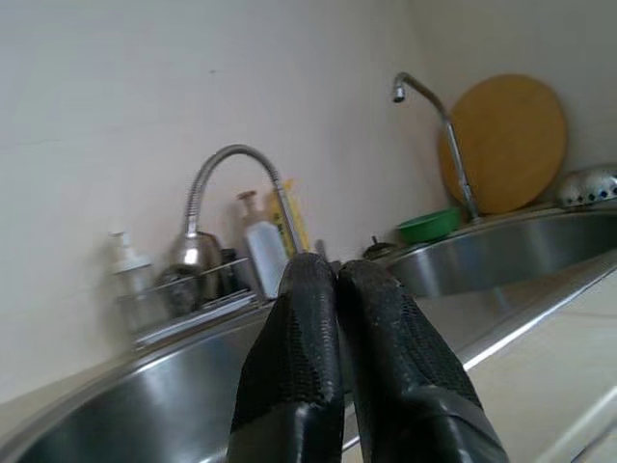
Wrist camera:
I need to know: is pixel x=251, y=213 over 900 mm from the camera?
No.
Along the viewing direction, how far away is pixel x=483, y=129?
831 mm.
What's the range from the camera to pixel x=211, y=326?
553 mm.
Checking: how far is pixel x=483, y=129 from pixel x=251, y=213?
538 mm.
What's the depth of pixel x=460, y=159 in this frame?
851 mm.
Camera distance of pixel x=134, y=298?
553 mm.
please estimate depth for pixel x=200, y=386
506 mm.
